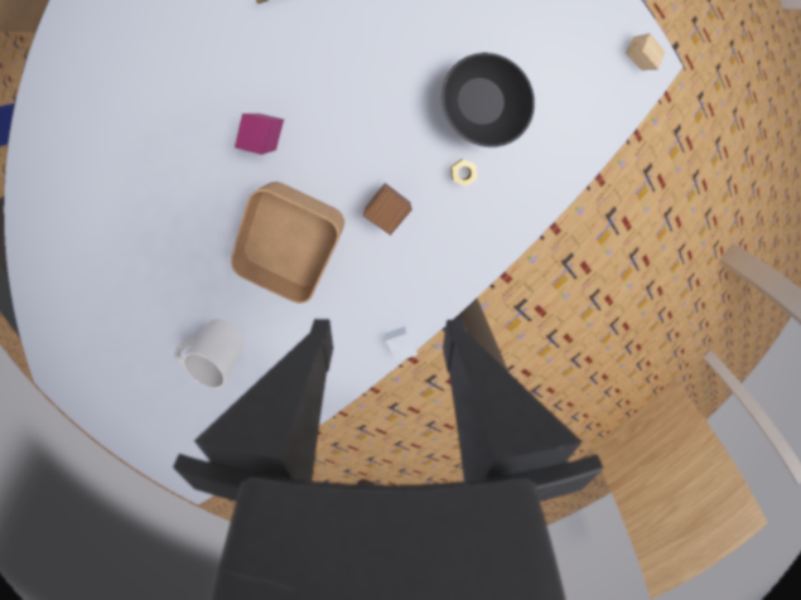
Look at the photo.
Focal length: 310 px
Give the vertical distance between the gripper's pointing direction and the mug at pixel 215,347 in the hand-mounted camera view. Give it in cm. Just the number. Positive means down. 18.5
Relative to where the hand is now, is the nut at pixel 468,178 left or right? right
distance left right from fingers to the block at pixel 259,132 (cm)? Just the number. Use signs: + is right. -12.6
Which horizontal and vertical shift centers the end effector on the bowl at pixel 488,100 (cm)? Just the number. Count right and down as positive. 10.7, -11.1
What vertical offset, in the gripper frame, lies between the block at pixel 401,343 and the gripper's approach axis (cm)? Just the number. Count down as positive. 19.7
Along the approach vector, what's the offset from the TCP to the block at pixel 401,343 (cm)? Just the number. 22.0
